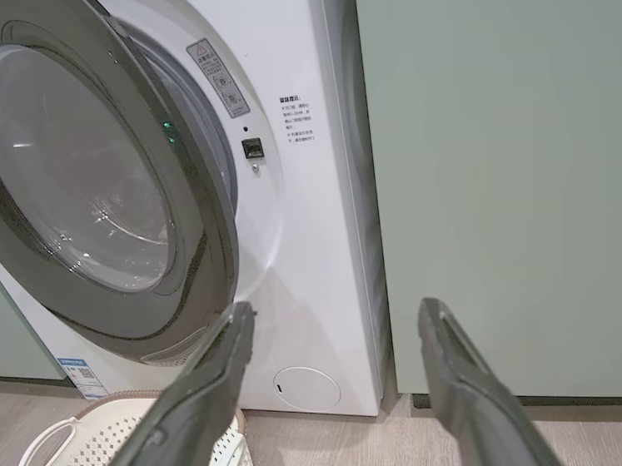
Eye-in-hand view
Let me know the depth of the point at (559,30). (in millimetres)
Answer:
Estimated at 349 millimetres.
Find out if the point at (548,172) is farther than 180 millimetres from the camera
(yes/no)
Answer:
Yes
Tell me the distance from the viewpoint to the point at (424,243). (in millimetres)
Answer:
The point at (424,243) sits about 479 millimetres away.
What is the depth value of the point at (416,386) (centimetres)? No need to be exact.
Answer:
Close to 60 centimetres.
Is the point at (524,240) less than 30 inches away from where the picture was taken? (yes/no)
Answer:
Yes
